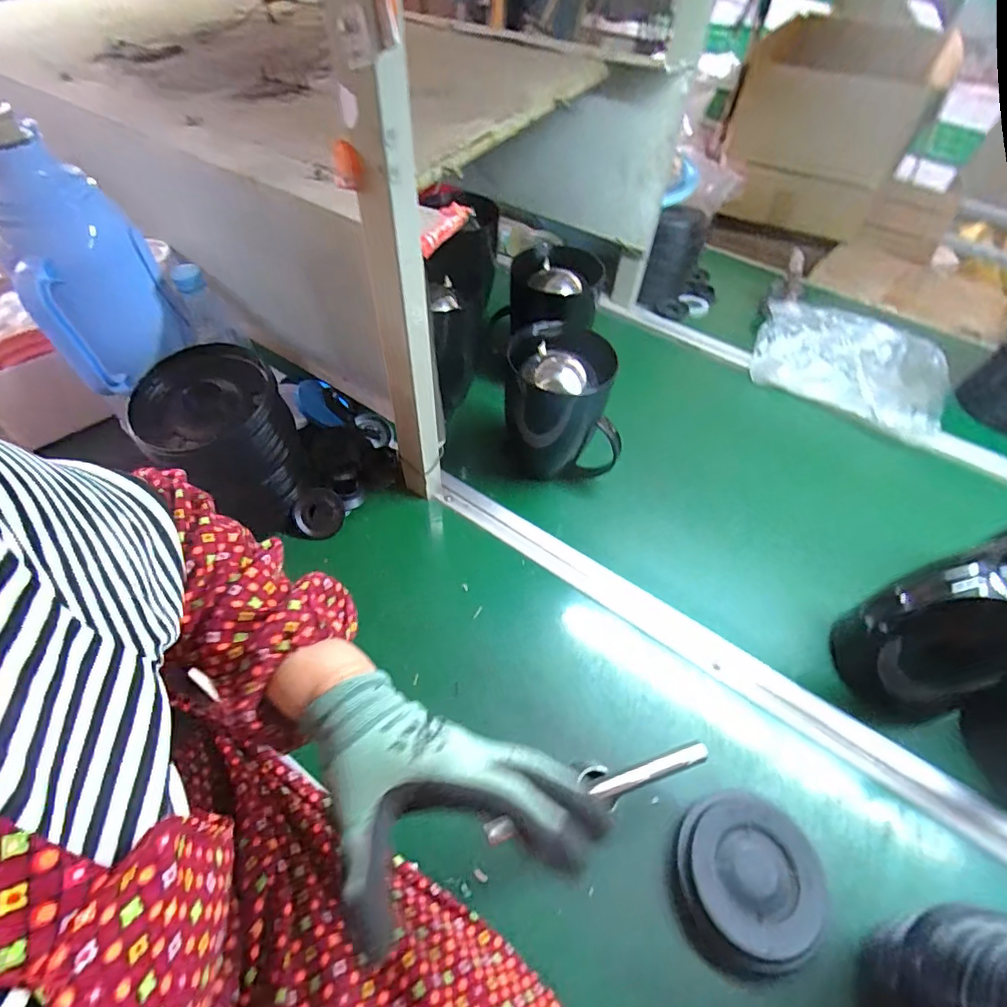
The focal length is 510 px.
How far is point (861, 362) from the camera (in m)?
0.816
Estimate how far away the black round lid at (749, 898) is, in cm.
43.9
